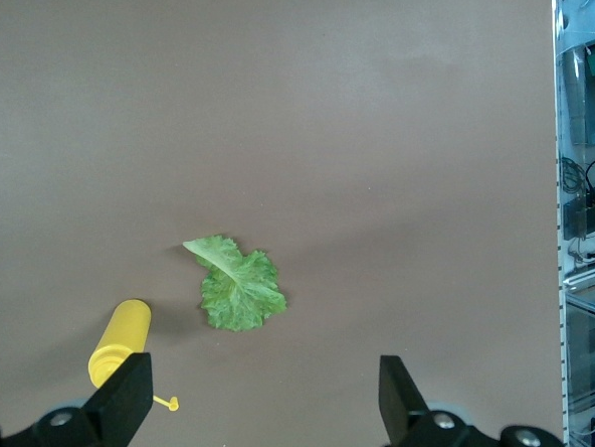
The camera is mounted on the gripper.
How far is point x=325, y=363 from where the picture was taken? 61.4cm.
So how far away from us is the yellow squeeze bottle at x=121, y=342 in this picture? 40.3cm.
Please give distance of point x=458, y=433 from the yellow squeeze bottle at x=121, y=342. 38.5cm.
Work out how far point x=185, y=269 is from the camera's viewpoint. 53.0cm.
